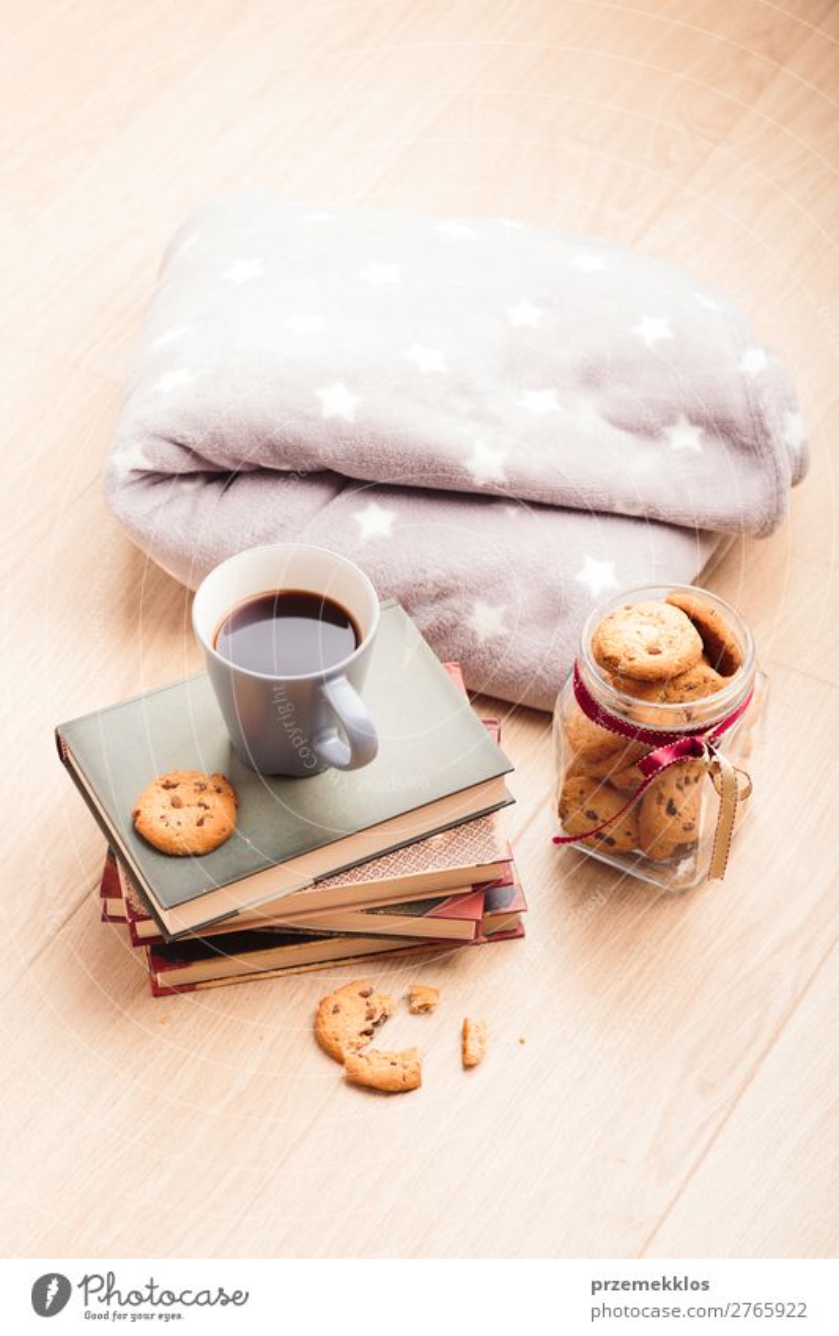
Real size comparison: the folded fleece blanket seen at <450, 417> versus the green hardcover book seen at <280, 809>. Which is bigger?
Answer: That would be the folded fleece blanket.
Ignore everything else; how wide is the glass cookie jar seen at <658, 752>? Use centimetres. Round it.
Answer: Maybe 10 cm.
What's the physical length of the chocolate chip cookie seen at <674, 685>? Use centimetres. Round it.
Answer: around 5 cm
